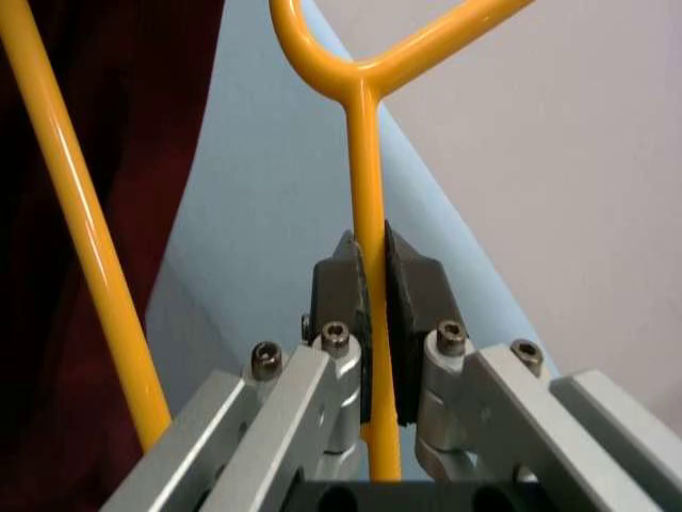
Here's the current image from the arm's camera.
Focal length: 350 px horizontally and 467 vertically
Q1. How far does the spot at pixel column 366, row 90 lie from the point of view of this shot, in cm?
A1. 11.8 centimeters

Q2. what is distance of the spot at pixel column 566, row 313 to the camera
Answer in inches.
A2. 21.8 inches

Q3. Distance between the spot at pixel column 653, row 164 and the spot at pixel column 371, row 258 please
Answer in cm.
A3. 59.3 centimeters

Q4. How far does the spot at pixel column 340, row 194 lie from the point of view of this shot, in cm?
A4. 51.4 centimeters

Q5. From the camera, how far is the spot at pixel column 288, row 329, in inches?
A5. 21.5 inches

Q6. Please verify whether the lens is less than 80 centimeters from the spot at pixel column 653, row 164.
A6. yes

